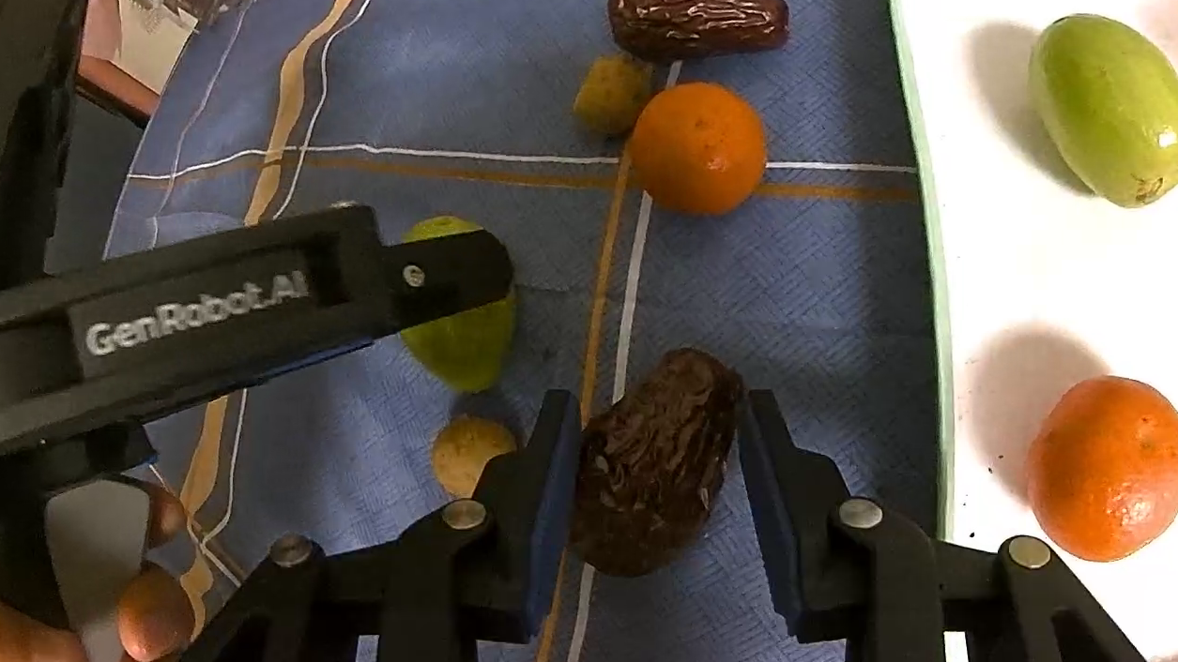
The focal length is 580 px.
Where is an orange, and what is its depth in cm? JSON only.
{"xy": [695, 141], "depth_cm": 13.5}
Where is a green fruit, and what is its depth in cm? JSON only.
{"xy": [1107, 95], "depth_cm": 9.0}
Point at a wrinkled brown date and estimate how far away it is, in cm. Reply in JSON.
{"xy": [653, 455], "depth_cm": 10.3}
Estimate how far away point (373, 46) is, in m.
0.25
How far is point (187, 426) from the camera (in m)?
0.23
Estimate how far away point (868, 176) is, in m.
0.14
